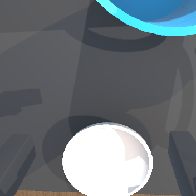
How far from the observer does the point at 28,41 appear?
7.77 inches

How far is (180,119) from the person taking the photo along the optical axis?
208mm

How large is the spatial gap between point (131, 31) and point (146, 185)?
160 millimetres

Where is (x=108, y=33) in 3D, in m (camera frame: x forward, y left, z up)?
(0.188, -0.009, 0.054)

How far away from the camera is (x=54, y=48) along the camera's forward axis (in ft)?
0.647

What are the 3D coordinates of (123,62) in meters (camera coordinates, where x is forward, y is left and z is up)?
(0.195, -0.022, 0.031)

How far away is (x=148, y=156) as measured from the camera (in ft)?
0.645

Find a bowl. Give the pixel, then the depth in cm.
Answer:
[107, 161], 22.7 cm

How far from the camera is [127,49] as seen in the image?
19.1 centimetres

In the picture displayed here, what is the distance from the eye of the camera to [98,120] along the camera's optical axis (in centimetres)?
21.7

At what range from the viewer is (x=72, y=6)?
18.4cm

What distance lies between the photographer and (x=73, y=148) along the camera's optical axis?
8.36 inches
